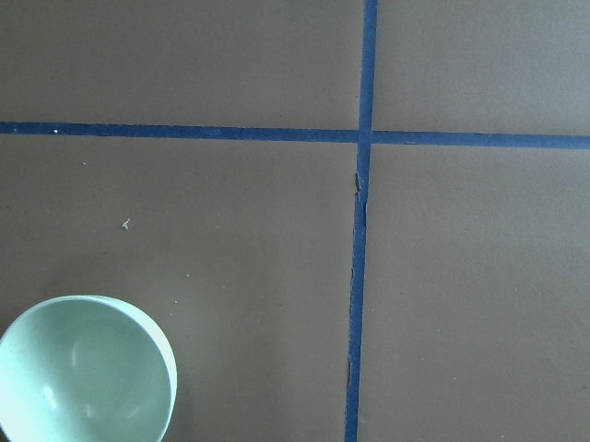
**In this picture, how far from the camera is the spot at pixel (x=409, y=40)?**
332 mm

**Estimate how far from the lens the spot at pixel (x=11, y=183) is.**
356 mm

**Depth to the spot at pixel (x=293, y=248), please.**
347 mm

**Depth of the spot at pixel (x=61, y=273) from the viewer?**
360 mm

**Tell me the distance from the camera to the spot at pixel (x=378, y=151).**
338 mm

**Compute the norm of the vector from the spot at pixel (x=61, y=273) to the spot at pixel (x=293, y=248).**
198 mm

